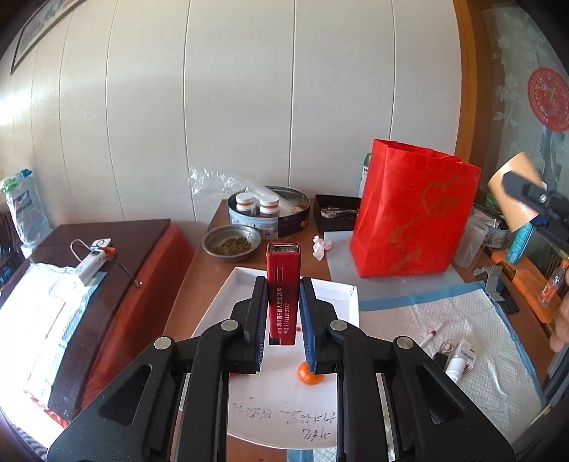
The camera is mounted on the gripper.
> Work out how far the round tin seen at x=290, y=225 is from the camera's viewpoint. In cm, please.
Around 61.5 cm.
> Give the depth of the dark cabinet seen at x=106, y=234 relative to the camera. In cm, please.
Close to 73.2 cm.
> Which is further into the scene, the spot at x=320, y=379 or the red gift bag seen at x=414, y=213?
The red gift bag seen at x=414, y=213 is the farther one.
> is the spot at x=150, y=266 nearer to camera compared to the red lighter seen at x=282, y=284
No
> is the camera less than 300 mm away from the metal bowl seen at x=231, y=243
No
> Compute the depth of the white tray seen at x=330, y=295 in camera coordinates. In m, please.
Approximately 0.425 m.
